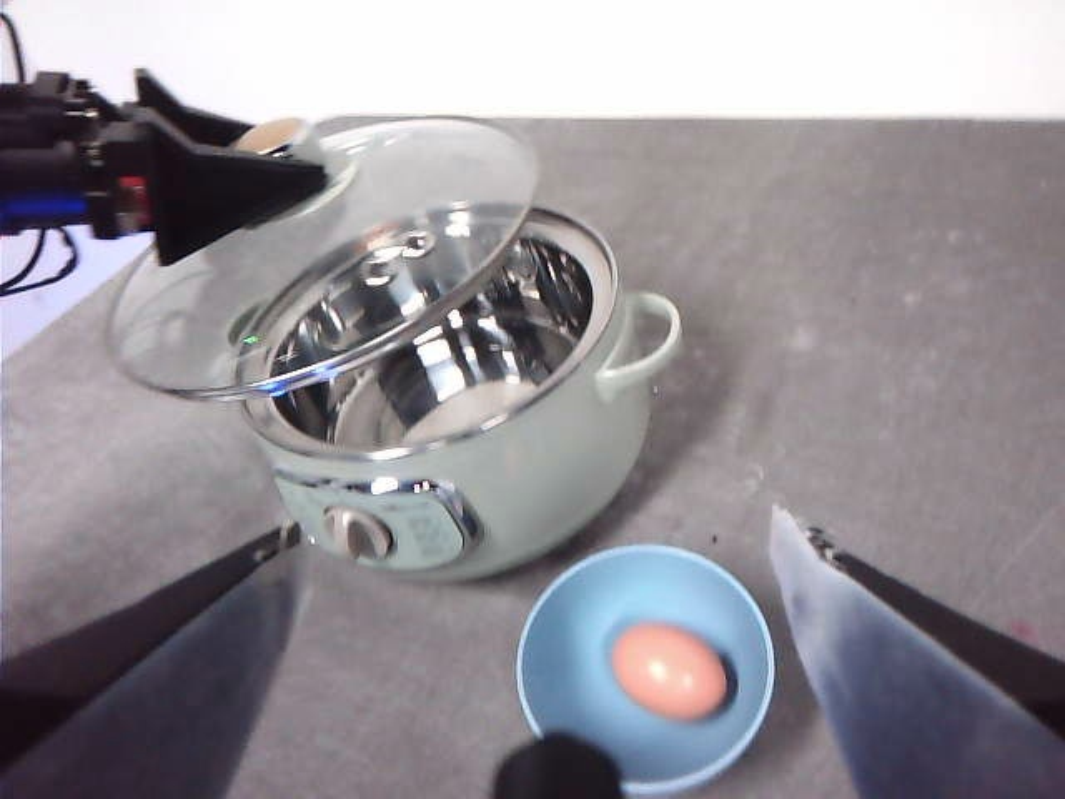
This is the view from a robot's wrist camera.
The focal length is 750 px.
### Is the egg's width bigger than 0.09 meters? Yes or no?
no

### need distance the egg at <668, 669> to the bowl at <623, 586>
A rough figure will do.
Looks like 0.05 meters.

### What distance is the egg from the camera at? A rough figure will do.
It's about 0.36 meters away.

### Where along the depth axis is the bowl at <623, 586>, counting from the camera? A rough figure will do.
It's roughly 0.40 meters from the lens.

